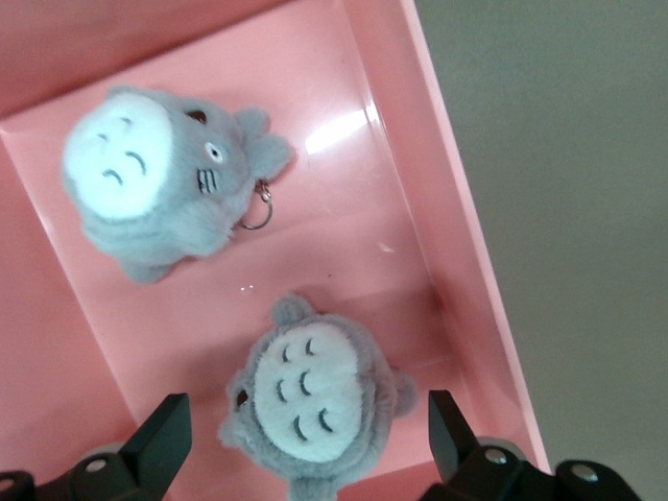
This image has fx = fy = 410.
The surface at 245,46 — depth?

Roughly 228 millimetres

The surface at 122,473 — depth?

Roughly 102 millimetres

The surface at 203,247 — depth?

Roughly 176 millimetres

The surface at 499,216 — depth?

Roughly 239 millimetres

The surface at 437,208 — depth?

Roughly 181 millimetres

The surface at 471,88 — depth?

Roughly 227 millimetres

